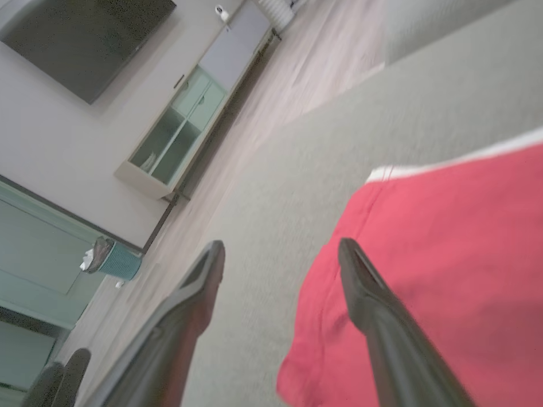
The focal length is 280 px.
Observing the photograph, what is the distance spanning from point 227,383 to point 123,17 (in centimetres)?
282.0

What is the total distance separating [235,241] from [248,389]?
183 mm

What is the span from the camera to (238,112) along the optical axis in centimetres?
254.9

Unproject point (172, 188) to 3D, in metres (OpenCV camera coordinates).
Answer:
(-0.711, -0.107, 2.059)

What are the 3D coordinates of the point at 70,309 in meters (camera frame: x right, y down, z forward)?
(-1.758, 0.927, 2.399)

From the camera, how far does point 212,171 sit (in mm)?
2128

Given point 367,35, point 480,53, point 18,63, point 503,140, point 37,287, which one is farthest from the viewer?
point 37,287

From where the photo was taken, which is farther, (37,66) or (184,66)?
(184,66)

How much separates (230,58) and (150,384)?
2.787 m

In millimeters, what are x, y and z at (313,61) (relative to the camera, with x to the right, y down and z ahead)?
(267, -887, 1831)

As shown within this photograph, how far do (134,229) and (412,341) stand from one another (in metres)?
2.359

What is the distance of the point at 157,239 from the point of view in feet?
7.235

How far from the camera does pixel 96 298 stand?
2538 mm

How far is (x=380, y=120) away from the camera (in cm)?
27.0

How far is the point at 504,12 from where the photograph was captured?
0.236 metres

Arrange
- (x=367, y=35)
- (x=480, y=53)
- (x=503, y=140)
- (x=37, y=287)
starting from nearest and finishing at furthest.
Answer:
(x=503, y=140) → (x=480, y=53) → (x=367, y=35) → (x=37, y=287)

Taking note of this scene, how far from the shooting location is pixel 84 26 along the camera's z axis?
2101mm

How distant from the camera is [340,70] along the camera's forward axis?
4.675ft

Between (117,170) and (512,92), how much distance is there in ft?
7.403

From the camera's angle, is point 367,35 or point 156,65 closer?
point 367,35

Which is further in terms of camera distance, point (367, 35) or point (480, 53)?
point (367, 35)

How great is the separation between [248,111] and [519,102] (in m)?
2.281

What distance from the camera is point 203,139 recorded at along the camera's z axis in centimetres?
224.7
